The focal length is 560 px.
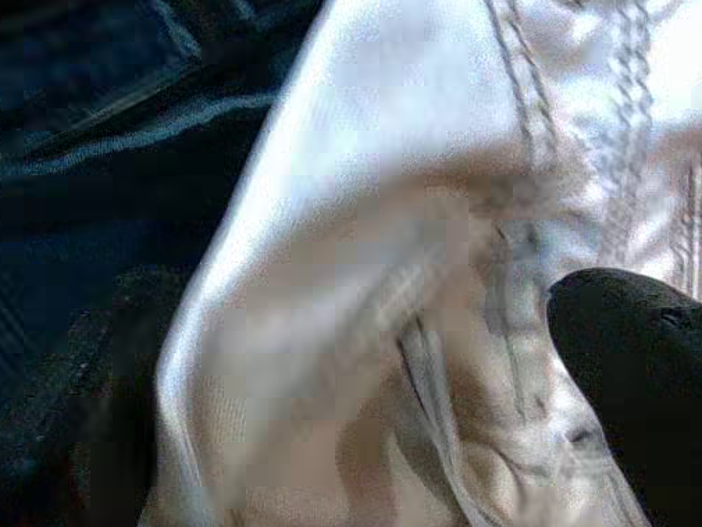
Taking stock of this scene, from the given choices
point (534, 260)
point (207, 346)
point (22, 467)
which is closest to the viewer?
point (22, 467)

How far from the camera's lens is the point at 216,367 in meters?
0.080

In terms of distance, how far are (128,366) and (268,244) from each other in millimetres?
25

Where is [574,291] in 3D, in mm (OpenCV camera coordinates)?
(40, 5, 100)

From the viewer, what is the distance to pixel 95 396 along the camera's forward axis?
6.6cm

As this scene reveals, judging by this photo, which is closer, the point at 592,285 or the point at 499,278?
the point at 592,285

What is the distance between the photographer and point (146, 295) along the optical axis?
0.079 metres

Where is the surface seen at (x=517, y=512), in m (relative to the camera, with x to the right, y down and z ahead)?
(0.048, 0.072, 0.166)

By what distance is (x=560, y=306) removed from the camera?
0.104 metres

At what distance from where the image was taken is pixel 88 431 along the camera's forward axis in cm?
6.3

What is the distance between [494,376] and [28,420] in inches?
4.72

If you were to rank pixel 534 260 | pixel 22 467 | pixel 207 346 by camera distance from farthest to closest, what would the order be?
pixel 534 260 > pixel 207 346 > pixel 22 467

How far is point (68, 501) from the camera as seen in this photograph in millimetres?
61

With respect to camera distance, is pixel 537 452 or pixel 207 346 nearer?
pixel 207 346

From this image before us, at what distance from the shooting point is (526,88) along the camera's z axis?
11.2cm

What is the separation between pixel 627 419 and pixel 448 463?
71 mm

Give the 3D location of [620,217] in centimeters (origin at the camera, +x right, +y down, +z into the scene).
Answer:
(7.4, -1.3, 15.3)

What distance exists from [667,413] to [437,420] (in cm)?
7.3

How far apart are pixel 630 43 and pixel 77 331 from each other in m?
0.145

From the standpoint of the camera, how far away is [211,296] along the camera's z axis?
0.079 metres

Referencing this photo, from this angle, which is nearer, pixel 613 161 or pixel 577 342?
pixel 577 342

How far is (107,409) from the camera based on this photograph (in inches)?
2.65
